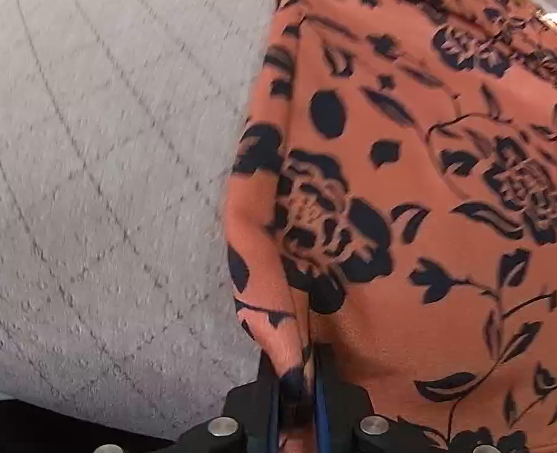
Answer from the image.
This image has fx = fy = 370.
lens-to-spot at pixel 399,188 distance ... 6.1 inches
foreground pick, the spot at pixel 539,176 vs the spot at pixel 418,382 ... the spot at pixel 418,382
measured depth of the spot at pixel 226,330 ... 5.1 inches
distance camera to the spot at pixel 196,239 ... 5.3 inches
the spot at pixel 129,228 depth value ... 5.2 inches
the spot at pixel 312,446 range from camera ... 4.1 inches
